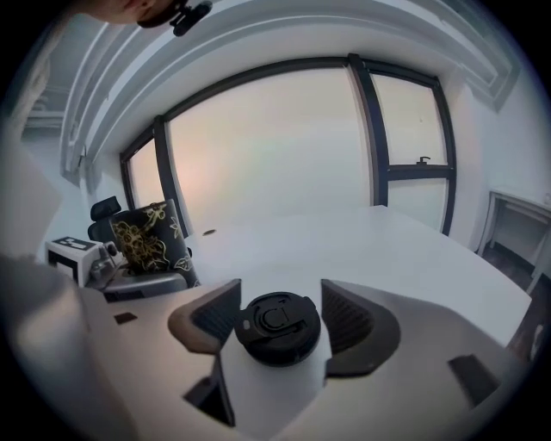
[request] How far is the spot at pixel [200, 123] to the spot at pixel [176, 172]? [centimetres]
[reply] 51.9 centimetres
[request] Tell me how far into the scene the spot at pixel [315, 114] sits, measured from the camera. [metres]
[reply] 0.761 metres
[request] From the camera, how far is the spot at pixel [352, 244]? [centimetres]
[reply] 32.0 centimetres
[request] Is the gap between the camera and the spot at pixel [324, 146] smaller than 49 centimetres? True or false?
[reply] false
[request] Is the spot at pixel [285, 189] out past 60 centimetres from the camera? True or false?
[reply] true
